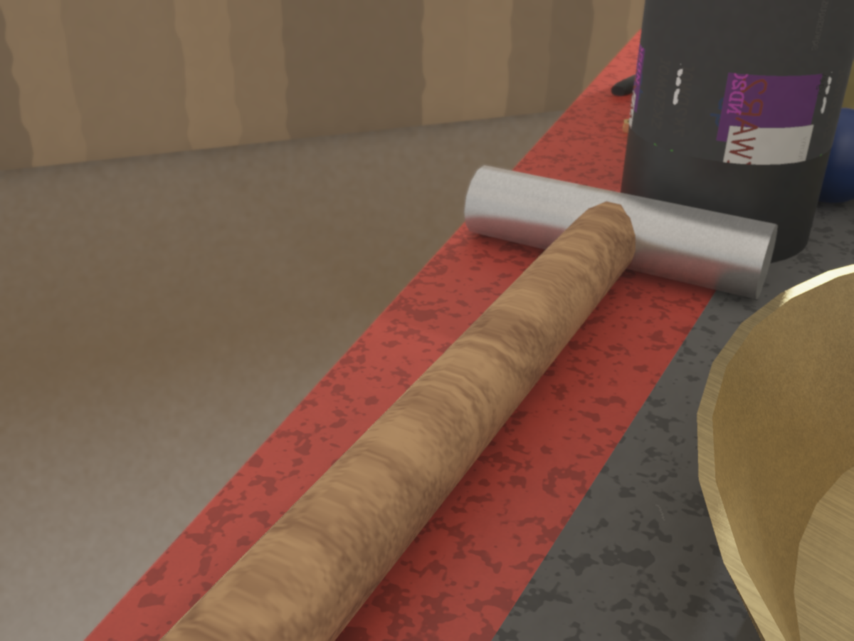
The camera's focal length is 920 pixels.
Q1. Next: depth of the surface at x=566, y=256 minus depth of the hammer at x=466, y=397. Use mm.
A1. The gap is 65 mm.

Q2. How far is the surface at x=341, y=191 from me, looking through this camera (mm)?
A2. It's 2863 mm away.

Q3. Find the real distance, not the image one, between the surface at x=28, y=200 and the hammer at x=466, y=397. Use mm.
A3. roughly 2839 mm

Q4. The surface at x=252, y=357 is how far from the camera (mm)?
A4. 2034 mm.

Q5. The surface at x=700, y=449 is how far from the camera (mm)?
A5. Roughly 176 mm from the viewpoint.

Q6. The surface at x=28, y=200 — depth (mm)?
A6. 2766 mm or so.

Q7. Can you tell how far the surface at x=781, y=361 is from the camera (mm)?
A7. Its depth is about 222 mm.

